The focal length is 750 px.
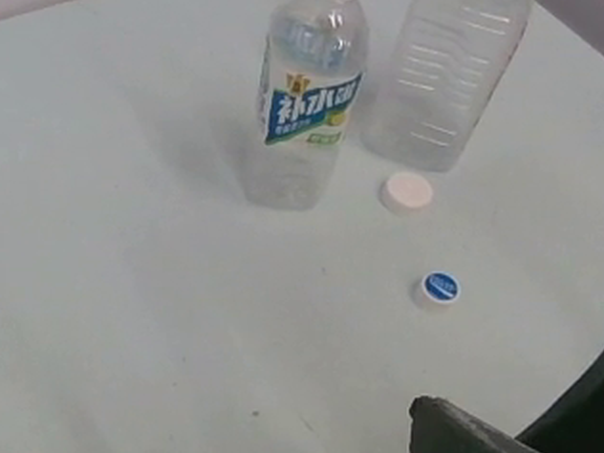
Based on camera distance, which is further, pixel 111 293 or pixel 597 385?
pixel 111 293

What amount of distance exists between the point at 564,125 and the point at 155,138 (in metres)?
0.377

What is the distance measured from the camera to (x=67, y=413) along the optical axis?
461 millimetres

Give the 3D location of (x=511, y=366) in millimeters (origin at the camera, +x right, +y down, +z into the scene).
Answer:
(149, 102, 553)

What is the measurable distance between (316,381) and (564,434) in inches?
9.05

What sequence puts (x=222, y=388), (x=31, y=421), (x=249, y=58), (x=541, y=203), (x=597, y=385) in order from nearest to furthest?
(x=597, y=385) < (x=31, y=421) < (x=222, y=388) < (x=541, y=203) < (x=249, y=58)

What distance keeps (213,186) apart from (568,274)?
29.0 cm

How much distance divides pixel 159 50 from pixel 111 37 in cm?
4.7

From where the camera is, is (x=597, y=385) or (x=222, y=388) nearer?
(x=597, y=385)

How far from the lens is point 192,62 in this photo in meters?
0.703

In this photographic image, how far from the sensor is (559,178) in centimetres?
69.0

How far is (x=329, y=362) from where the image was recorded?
0.525m

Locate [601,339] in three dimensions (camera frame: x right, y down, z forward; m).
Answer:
(0.221, 0.086, 0.585)

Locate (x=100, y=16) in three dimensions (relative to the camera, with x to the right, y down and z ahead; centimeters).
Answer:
(-19.4, -20.0, 72.2)

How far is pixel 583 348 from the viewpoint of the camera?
57.6cm

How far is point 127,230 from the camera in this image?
0.566 metres

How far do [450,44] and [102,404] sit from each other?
0.359 meters

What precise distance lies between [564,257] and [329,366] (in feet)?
0.751

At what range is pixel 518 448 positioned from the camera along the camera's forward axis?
0.114 meters

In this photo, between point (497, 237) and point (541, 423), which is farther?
point (497, 237)

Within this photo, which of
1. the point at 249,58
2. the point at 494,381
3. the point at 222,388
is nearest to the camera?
the point at 222,388

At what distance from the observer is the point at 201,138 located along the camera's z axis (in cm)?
64.2

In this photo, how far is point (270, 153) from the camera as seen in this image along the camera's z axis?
1.849ft
